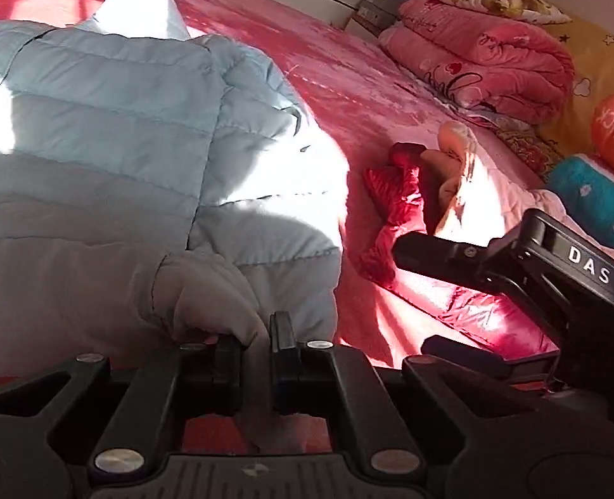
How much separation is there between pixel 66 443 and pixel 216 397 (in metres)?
0.039

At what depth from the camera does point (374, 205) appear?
491 millimetres

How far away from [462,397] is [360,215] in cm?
38.4

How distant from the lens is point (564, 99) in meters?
1.226

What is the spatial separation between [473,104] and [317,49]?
48.2cm

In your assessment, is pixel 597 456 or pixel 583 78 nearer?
pixel 597 456

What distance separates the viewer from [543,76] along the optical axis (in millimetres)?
1173

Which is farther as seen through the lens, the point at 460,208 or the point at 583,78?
the point at 583,78

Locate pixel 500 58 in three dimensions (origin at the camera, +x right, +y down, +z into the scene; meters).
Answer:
(0.535, -0.504, 1.136)

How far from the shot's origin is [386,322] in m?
0.323

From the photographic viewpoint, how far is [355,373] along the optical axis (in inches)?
3.70

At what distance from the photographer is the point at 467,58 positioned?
3.788ft

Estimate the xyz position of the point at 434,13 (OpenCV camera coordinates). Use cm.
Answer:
(42.2, -73.4, 133.6)

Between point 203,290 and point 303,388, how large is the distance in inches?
1.77

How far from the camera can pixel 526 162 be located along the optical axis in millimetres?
1086

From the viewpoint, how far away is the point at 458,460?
0.063 meters

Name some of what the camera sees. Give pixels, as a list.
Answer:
- pale blue puffer jacket (64, 165)
- red bed (336, 63)

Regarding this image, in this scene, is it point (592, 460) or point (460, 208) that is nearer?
point (592, 460)
